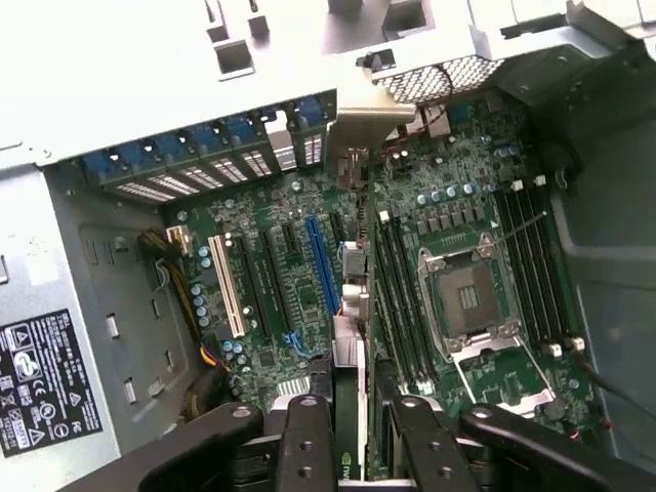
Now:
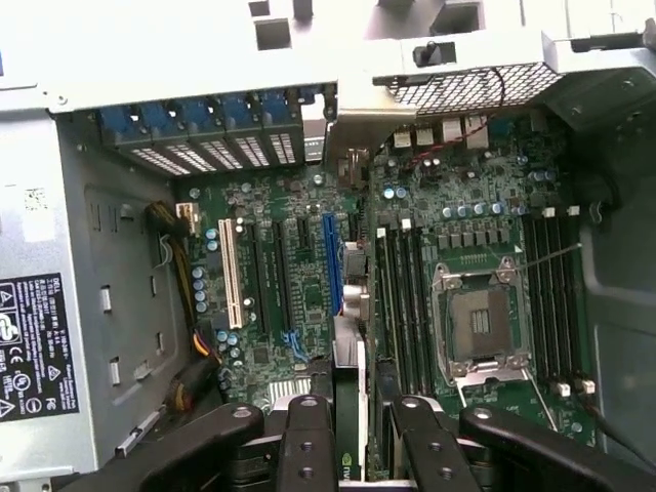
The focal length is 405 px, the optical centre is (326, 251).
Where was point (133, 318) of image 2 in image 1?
[141, 340]
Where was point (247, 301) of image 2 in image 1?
[246, 310]
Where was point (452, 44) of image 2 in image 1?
[390, 51]
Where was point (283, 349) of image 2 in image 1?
[286, 349]
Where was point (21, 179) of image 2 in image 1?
[19, 230]
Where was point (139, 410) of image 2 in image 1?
[158, 423]
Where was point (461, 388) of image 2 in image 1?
[459, 363]
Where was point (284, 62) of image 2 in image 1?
[240, 89]
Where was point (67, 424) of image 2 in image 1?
[93, 443]
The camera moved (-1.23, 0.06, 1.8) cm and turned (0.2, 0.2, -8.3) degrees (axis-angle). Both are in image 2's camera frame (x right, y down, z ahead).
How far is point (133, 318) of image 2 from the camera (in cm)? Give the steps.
Same point in image 1: (141, 340)
Lens distortion: small
With the camera's turn undone = (141, 340) rotated by (-0.2, -0.2, 8.3) degrees = (128, 314)
Parallax in x = 128 - 133 = -5 px, too small to triangulate
Depth ~ 23.7 cm
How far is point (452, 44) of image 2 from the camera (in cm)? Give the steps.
Same point in image 1: (390, 51)
Lens distortion: small
With the camera's turn undone = (390, 51) rotated by (-0.2, -0.2, 8.3) degrees = (416, 64)
Parallax in x = 416 - 452 = -36 px
Pixels from centre = 416 - 326 = 90 px
Depth = (focal length * move right - pixels from centre * move ahead) / parallax = (405 * (-1.23) - 90 * 1.8) / (-36) = (-498.15 - 162) / (-36) = -660.15 / (-36) = 18.3 cm
